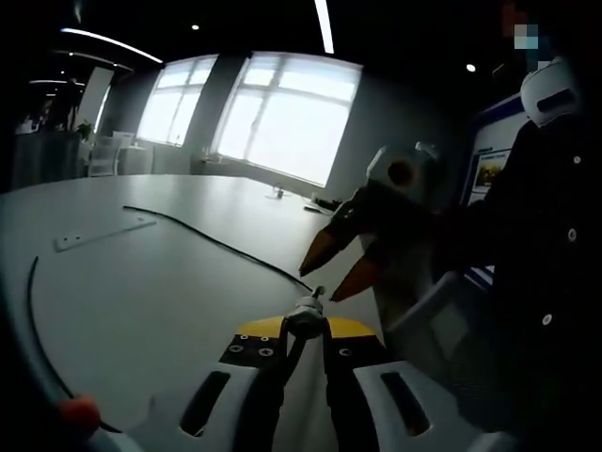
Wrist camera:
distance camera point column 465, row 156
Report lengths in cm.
175.9
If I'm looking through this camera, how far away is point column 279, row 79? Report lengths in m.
2.214
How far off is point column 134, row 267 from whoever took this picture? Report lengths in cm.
24.0
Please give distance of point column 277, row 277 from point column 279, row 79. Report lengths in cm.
285.6
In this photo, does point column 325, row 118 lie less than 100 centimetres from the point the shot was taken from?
No
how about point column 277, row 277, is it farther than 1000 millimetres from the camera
No
